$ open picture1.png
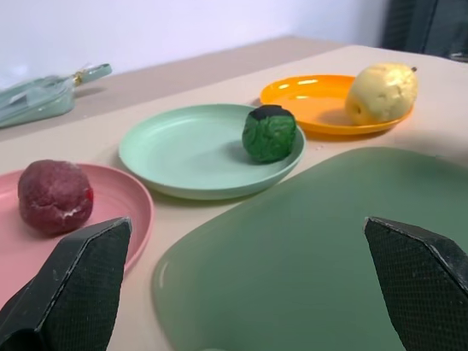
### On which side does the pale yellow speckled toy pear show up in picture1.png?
Right

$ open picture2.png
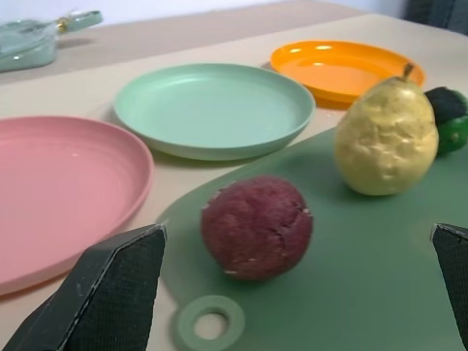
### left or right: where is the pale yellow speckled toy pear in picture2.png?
Right

